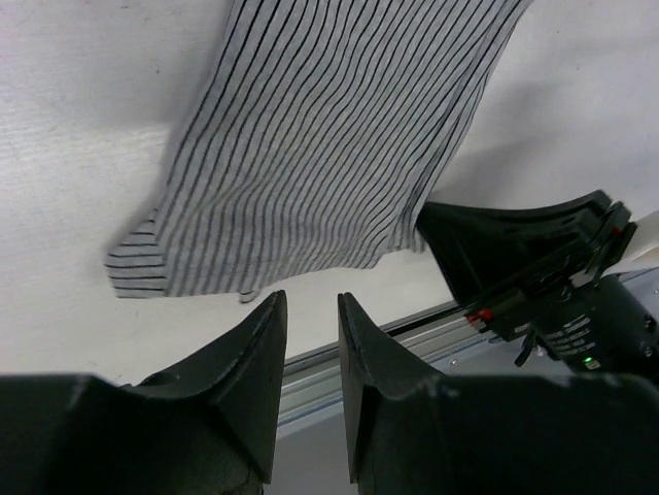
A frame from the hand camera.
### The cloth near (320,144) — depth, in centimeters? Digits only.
23.9

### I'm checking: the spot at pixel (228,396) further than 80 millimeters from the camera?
No.

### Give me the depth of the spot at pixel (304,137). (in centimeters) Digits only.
23.3

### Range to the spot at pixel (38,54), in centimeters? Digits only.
16.1

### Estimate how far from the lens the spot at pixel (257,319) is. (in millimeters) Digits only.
113

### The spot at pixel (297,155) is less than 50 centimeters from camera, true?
Yes.

